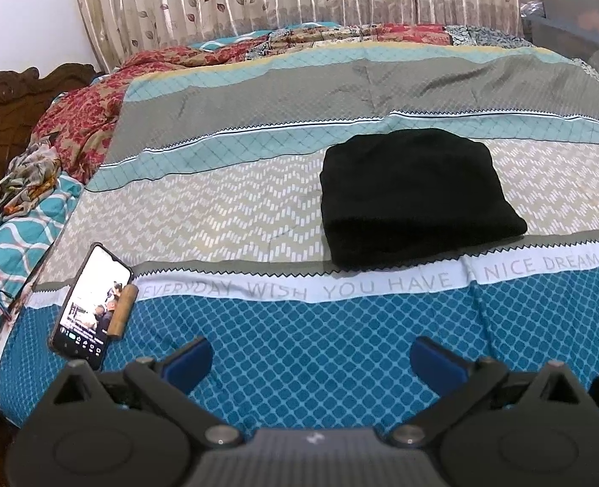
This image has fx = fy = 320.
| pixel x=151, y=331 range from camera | 30.8 cm |
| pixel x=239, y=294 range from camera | 32.6 cm |
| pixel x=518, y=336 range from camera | 22.1 cm |
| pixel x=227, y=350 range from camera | 27.8 cm |
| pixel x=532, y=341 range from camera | 21.1 cm |
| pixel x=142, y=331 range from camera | 31.2 cm |
